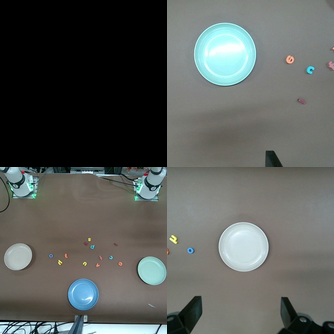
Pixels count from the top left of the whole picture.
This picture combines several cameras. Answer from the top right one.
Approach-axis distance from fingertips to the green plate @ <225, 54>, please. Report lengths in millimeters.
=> 402
